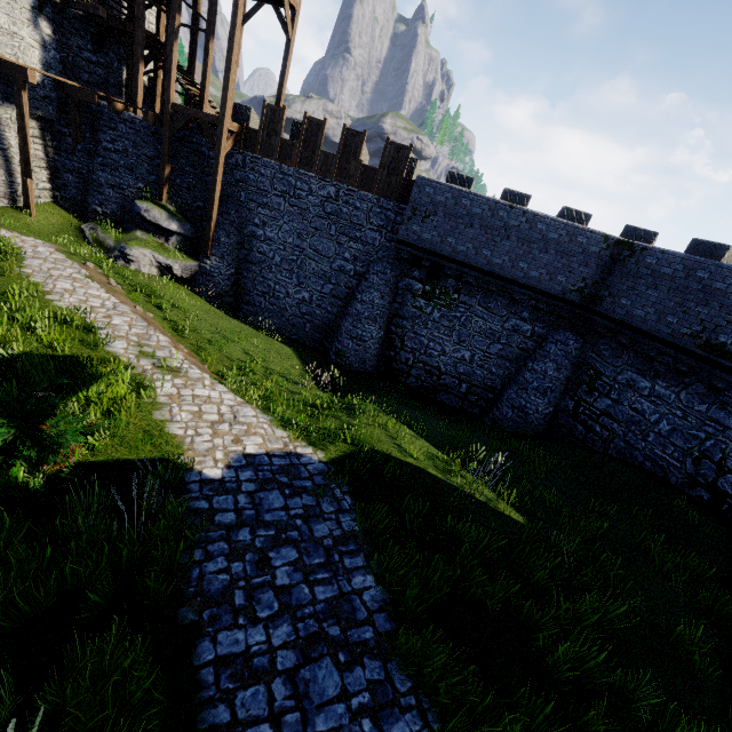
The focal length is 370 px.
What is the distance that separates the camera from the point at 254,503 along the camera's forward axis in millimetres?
6262

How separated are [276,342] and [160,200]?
9.29 meters

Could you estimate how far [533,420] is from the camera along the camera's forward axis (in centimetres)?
1501

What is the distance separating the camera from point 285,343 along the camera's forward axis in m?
17.7

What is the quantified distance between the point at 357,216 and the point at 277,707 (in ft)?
53.6

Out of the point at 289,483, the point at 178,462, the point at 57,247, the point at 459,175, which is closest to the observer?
the point at 178,462

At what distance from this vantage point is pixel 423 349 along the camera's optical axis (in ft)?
57.2

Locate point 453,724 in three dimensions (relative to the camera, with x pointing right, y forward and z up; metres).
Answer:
(1.03, 4.29, -4.21)

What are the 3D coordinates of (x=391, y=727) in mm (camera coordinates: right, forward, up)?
(290, 4125, -4080)

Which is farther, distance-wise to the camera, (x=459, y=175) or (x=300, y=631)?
(x=459, y=175)

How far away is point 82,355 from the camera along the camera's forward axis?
8.43m

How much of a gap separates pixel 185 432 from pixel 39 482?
92.1 inches

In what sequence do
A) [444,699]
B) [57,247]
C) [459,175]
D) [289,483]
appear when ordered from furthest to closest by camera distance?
[459,175], [57,247], [289,483], [444,699]

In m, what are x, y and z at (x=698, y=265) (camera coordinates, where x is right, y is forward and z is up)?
(10.33, 11.38, 3.11)

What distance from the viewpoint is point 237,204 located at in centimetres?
1820

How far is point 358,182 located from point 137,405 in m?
13.0

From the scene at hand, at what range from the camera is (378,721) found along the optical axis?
4.14 metres

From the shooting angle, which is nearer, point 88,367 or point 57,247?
point 88,367

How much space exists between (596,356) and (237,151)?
18.3 metres

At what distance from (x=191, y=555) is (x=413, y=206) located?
1443 centimetres

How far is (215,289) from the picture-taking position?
1862 cm

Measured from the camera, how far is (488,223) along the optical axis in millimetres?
14469
